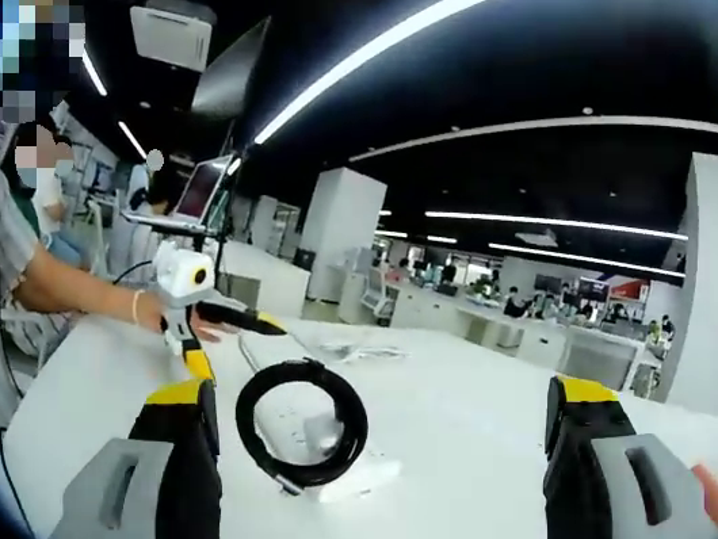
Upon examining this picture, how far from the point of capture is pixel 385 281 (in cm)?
370.4

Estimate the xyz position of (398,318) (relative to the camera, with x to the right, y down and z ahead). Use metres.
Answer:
(0.452, 0.568, 3.225)

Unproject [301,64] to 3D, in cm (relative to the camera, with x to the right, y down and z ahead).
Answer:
(-68.4, -223.5, 251.5)

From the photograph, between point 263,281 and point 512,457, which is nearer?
point 512,457

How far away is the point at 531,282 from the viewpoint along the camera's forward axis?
14.419 ft

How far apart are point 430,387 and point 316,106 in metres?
3.913

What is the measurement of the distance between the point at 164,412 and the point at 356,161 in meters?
5.245

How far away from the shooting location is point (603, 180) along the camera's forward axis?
249.2 cm

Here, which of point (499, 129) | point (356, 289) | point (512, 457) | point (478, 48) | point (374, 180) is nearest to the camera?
point (512, 457)

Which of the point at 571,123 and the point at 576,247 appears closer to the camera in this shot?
the point at 571,123

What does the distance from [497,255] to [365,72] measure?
151.97 inches

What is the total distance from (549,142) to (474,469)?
11.232 feet

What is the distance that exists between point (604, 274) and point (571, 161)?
2.760 metres

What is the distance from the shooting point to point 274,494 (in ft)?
0.603

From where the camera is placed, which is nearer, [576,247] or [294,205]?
[576,247]

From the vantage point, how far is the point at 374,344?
0.649 metres

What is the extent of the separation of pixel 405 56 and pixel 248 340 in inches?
106.48

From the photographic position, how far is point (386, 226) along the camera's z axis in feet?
18.783

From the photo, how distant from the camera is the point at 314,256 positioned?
15.741 feet

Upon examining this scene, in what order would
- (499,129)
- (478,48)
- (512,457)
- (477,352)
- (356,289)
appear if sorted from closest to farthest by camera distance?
(512,457) < (477,352) < (478,48) < (499,129) < (356,289)

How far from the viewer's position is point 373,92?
2.842m

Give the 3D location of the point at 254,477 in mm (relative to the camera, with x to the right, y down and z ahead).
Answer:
(-99, 189, 197)

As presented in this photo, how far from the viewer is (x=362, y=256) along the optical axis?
14.105 ft
